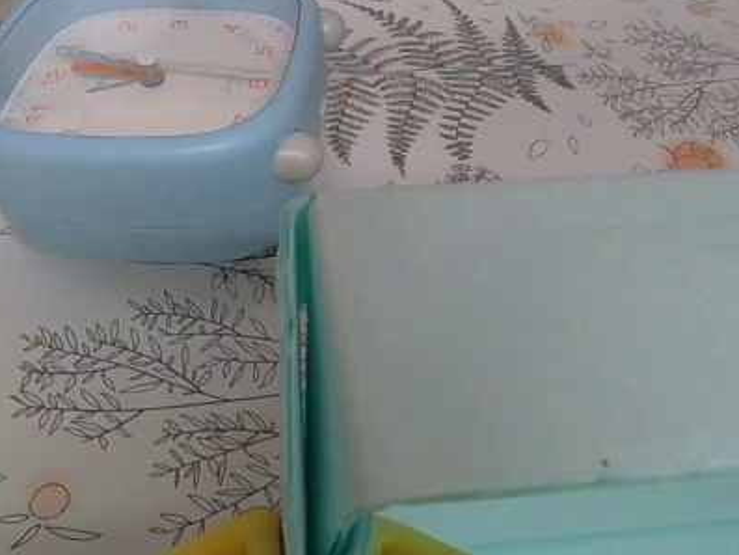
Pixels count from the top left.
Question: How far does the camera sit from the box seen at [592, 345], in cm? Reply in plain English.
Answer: The distance between the lens and the box seen at [592, 345] is 7 cm.

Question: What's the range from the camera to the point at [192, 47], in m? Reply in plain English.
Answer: In this image, the depth of the point at [192, 47] is roughly 0.20 m.

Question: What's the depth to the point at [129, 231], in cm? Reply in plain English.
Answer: In this image, the depth of the point at [129, 231] is roughly 17 cm.

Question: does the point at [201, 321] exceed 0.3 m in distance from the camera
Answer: No.

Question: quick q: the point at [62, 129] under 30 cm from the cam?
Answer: Yes.

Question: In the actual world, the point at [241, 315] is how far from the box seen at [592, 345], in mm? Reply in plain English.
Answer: The box seen at [592, 345] lies at a distance from the point at [241, 315] of about 136 mm.

